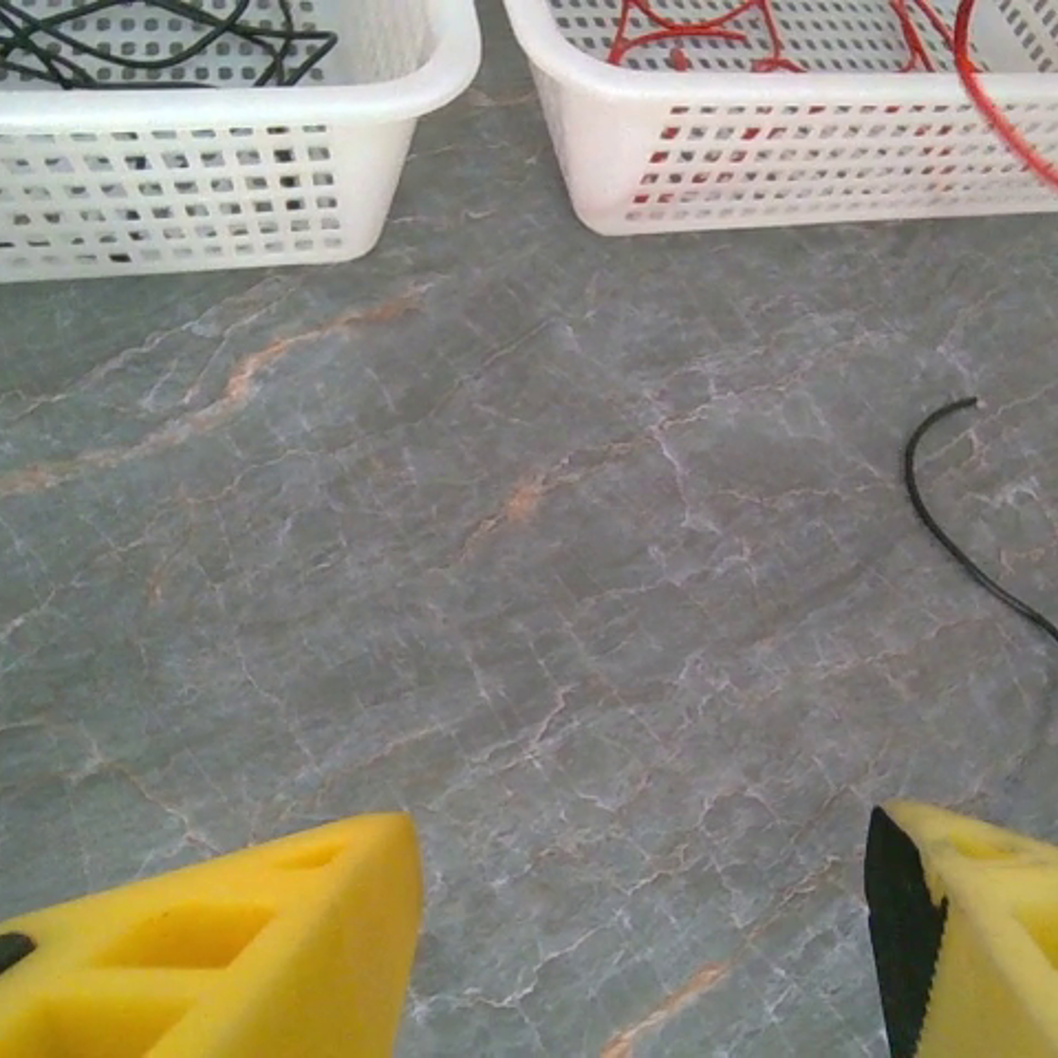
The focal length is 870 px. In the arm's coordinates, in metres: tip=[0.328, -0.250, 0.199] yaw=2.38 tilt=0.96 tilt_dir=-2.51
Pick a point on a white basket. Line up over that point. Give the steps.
White basket: pixel (715, 144)
Going straight down, the gripper lands at: (500, 939)
Offset right in the picture ≈ 0.054 m
Offset up in the picture ≈ 0.260 m
Picture right, in the arm's axes = (cos(yaw), sin(yaw)) = (cos(2.38), sin(2.38)) = (-0.724, 0.690)
Picture up, in the arm's axes = (-sin(yaw), cos(yaw)) = (-0.690, -0.724)
Move = offset right × picture right + offset up × picture up = 0.054 × (-0.724, 0.690) + 0.260 × (-0.690, -0.724) = (-0.218, -0.151) m
Goal = tip + move = (0.328, -0.250) + (-0.218, -0.151) = (0.110, -0.401) m
Distance to move = √((-0.218)² + (-0.151)²) = 0.265 m
Lined up already (within 0.02 m)? 0.265 ≥ 0.02, so no
